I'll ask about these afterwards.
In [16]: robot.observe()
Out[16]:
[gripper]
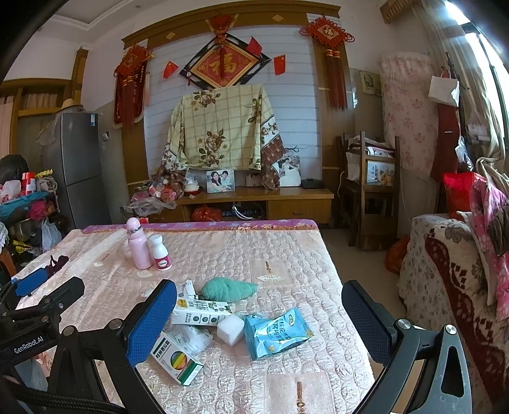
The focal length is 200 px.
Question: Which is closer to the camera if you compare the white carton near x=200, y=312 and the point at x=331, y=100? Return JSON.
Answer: {"answer": "white carton near x=200, y=312"}

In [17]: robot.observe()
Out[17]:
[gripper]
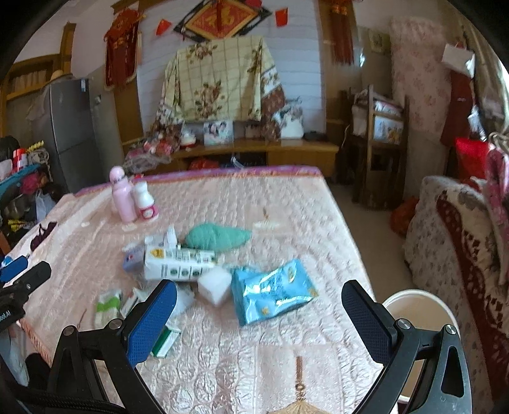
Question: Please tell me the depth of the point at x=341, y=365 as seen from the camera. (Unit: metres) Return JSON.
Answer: {"answer_m": 0.182}

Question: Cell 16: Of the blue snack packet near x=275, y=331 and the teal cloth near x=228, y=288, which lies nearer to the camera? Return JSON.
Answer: {"answer": "blue snack packet"}

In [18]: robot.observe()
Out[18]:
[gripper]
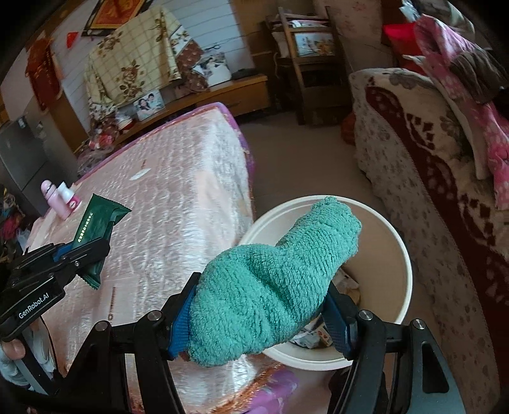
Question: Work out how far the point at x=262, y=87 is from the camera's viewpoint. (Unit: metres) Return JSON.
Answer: {"answer_m": 1.135}

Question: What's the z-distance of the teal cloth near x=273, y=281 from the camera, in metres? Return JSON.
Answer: {"answer_m": 0.090}

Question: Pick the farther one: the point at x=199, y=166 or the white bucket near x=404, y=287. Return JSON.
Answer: {"answer": "point at x=199, y=166"}

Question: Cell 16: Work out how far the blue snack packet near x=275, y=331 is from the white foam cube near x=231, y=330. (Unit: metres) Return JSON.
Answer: {"answer_m": 0.076}

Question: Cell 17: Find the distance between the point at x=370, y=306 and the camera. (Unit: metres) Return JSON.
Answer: {"answer_m": 0.075}

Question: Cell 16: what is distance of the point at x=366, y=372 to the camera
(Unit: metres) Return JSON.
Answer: {"answer_m": 0.220}

